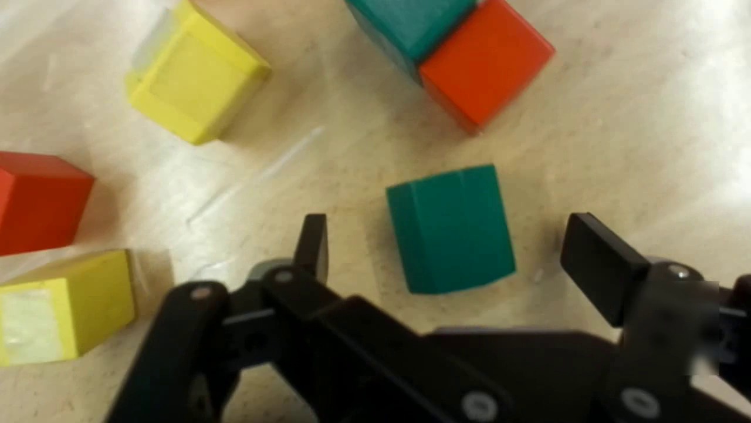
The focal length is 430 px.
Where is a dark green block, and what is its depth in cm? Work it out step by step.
Location: (454, 228)
Opposite edges: (438, 174), (463, 289)
Span in the image = sqrt((463 - 438)^2 + (289 - 174)^2) = 118 px
Real span: about 4.1 cm
Distance from the camera = focal length * real span / span in the image = 430 * 4.1 / 118 = 14.9 cm
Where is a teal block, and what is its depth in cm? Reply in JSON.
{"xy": [413, 26], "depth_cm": 12.6}
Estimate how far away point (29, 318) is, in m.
0.177
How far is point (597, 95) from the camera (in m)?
0.171
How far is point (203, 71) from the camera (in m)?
0.162
